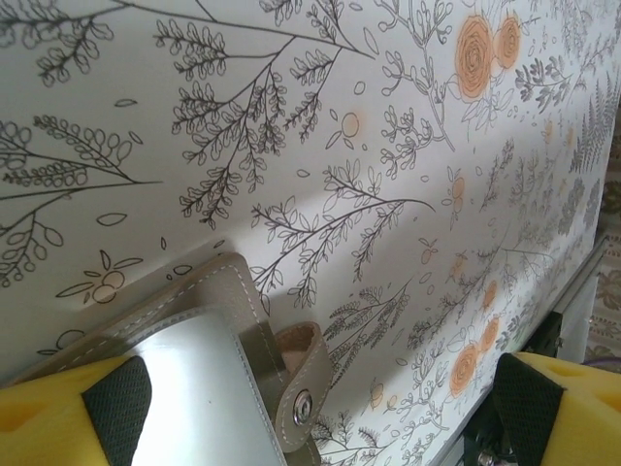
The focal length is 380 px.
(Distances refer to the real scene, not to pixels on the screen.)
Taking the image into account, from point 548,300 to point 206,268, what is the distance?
0.40 metres

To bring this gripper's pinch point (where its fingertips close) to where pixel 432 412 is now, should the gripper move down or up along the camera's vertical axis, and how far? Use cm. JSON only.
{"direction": "down", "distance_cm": 8.2}

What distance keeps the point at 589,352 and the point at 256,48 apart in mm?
700

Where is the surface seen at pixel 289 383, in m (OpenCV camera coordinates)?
(-0.008, 0.047, 0.118)

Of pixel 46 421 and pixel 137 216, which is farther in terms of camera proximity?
pixel 137 216

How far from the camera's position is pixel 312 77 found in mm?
123

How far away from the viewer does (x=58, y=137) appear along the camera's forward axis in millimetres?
80

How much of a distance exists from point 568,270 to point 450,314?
0.907 ft

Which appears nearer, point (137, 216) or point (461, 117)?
point (137, 216)

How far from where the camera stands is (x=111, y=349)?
9.3 centimetres

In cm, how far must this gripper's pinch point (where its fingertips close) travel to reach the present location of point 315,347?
3.5

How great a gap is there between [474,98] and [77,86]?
184 millimetres

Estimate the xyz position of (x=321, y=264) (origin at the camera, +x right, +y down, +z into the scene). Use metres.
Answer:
(0.003, 0.012, 0.144)

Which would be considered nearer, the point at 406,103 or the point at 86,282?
the point at 86,282

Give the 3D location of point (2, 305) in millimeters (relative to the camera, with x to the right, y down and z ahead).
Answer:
(-66, 15, 79)

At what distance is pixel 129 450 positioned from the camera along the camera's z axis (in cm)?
8.5

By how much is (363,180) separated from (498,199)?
0.14 m

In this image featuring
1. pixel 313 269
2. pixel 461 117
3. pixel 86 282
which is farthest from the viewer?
pixel 461 117

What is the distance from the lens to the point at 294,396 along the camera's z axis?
12.0cm

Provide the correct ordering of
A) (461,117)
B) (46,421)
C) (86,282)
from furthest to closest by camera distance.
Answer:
(461,117) > (86,282) > (46,421)

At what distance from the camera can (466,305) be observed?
0.808ft

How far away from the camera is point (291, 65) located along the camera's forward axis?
0.381ft

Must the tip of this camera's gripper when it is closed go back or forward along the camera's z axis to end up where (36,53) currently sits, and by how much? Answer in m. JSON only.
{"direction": "back", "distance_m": 0.019}

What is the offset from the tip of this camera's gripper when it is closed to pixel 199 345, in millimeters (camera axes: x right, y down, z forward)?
(-34, -3, 13)

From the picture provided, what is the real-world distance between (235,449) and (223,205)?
78 millimetres

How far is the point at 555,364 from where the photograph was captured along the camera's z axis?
0.08 m

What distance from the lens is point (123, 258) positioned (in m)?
0.09
